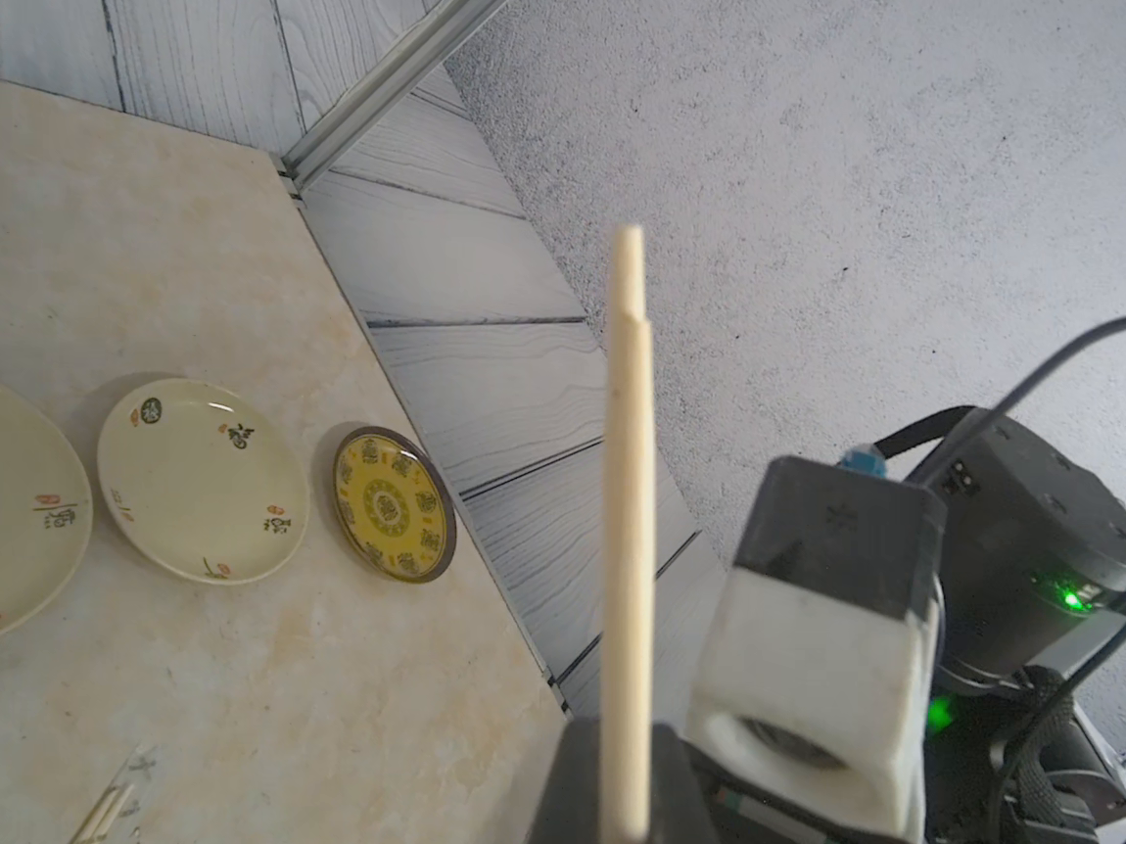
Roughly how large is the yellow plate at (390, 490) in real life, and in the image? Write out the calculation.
True span ≈ 14.5 cm
Edge pixels: (366, 428), (421, 582)
Apparent span = sqrt((421 - 366)^2 + (582 - 428)^2) = 164 px
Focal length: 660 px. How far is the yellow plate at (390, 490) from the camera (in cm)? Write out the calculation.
Depth = focal length * true span / apparent span = 660 * 14.5 / 164 = 58.4 cm
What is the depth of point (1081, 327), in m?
0.593
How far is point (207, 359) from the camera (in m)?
0.529
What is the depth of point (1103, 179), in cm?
57.7
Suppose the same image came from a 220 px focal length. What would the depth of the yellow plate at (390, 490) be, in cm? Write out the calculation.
Depth = focal length * true span / apparent span = 220 * 14.5 / 164 = 19.5 cm
